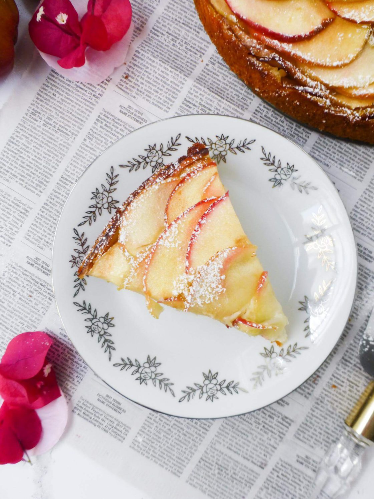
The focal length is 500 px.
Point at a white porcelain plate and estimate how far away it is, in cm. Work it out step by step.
Position in the image: (192, 339)
Edges: (109, 385), (311, 160)
Size in the image = sqrt((311 - 109)^2 + (385 - 160)^2) = 302 px
Real size ≈ 19.3 cm
Distance from the camera = focal length * real size / size in the image = 500 * 19.3 / 302 = 32.0 cm
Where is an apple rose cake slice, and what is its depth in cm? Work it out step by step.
Position in the image: (187, 249)
Edges: (126, 200), (286, 336)
Size in the image = sqrt((286 - 126)^2 + (336 - 200)^2) = 210 px
Real size ≈ 12.4 cm
Distance from the camera = focal length * real size / size in the image = 500 * 12.4 / 210 = 29.5 cm
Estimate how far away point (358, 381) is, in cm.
33.0
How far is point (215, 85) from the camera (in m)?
0.337
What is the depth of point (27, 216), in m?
0.353
